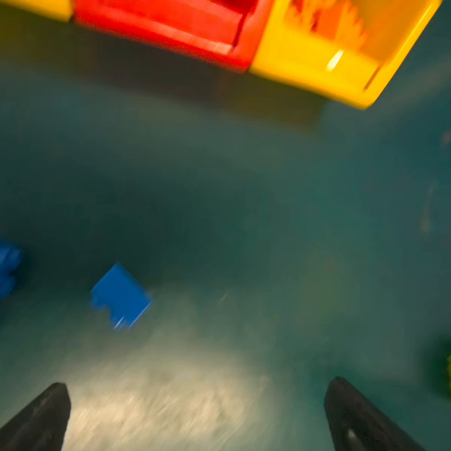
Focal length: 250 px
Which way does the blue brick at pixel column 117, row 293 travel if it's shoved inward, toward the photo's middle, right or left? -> right
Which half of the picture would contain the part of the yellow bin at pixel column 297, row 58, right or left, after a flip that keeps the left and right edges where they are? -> right
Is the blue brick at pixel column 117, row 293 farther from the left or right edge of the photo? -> right
